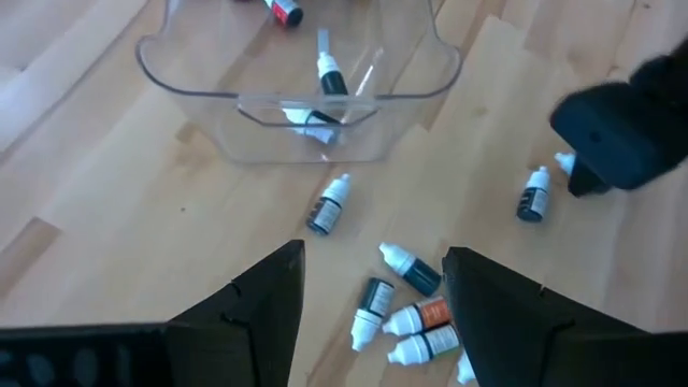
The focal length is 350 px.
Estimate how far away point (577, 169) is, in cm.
29.3
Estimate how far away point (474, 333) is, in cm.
8.8
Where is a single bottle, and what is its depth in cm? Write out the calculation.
Position in the image: (534, 196)
Edge pixels: (523, 190), (548, 198)
Size in the image = √((548 - 523)² + (198 - 190)²) = 26 px
Real size ≈ 2.0 cm
Depth = focal length · real size / size in the image = 350 · 2.0 / 26 = 26.9 cm
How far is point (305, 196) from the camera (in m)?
0.280
